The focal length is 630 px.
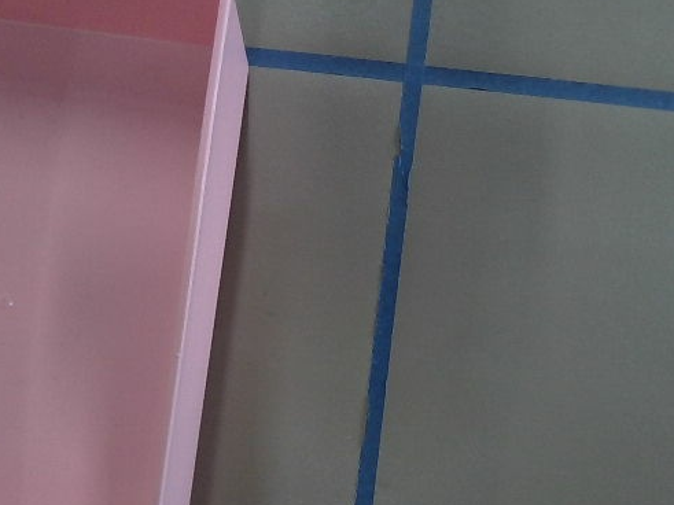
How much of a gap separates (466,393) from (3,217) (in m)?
0.274

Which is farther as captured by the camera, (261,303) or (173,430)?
(261,303)

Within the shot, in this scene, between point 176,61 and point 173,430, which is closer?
point 173,430

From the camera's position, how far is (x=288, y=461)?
1.143 ft

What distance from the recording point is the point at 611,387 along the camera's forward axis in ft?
1.138

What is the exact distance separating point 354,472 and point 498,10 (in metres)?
0.267

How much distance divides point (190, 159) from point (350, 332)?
0.130 m

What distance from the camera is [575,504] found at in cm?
34.6

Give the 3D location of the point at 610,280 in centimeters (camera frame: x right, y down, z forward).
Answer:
(15.0, 1.6, 34.8)

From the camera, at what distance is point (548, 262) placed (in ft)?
1.145

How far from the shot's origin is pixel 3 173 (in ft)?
1.156

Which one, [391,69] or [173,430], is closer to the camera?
[173,430]

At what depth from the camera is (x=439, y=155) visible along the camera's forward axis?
0.351 meters

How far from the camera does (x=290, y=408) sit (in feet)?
1.145

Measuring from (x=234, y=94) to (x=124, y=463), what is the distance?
20.9 cm

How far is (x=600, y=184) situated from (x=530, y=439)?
0.478ft

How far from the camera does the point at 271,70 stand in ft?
1.160

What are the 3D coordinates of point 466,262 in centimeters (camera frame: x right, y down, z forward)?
(7.1, 0.6, 35.0)

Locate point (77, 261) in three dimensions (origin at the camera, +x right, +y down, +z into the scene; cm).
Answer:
(-14.3, 0.5, 35.0)

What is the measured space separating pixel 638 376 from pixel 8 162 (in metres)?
0.367

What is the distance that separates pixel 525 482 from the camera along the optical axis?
0.346 meters
